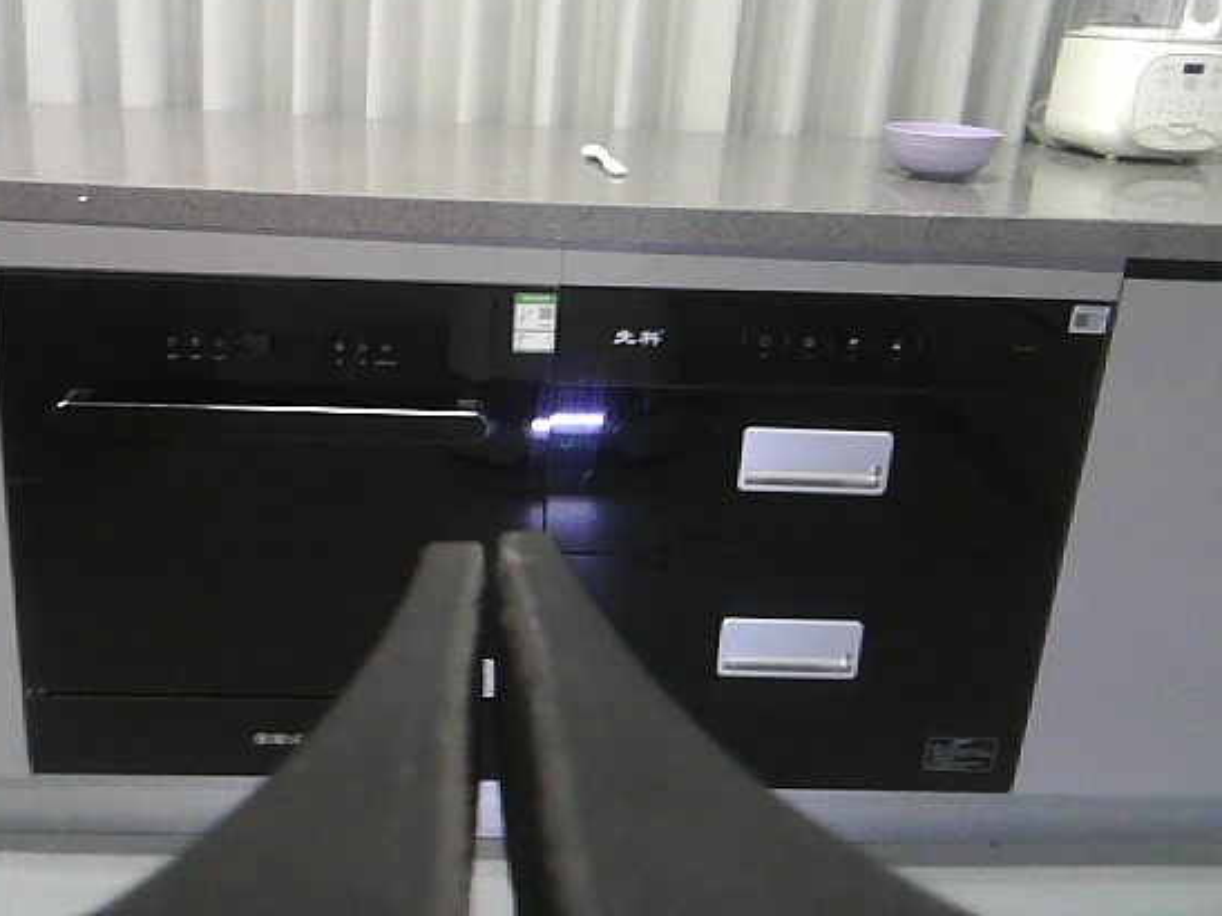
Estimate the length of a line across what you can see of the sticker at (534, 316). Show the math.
True size ≈ 6.2 cm
Endpoints: (532, 351), (536, 293)
Size in the image = √((536 − 532)² + (351 − 293)²) = 58 px
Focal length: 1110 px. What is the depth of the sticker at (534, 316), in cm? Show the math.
Distance = focal length × true size / size in the image = 1110 × 6.2 / 58 = 118.7 cm
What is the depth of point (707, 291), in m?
1.157
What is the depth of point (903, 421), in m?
1.207
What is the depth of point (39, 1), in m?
1.673
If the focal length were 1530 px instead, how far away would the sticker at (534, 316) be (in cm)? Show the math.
Distance = focal length × true size / size in the image = 1530 × 6.2 / 58 = 163.6 cm
